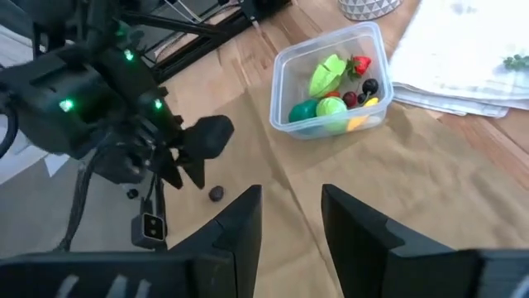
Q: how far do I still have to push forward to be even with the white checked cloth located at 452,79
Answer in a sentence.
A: I'd say 27.4 cm.
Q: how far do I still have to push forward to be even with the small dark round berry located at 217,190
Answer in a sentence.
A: I'd say 29.8 cm.
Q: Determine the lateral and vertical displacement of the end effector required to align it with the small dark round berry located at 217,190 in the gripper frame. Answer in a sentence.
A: The alignment correction needed for the small dark round berry located at 217,190 in the tool frame is 9.8 cm to the left and 16.5 cm down.
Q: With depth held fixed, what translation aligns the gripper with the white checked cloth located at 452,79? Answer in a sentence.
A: Correction is 23.5 cm to the right and 1.9 cm up.
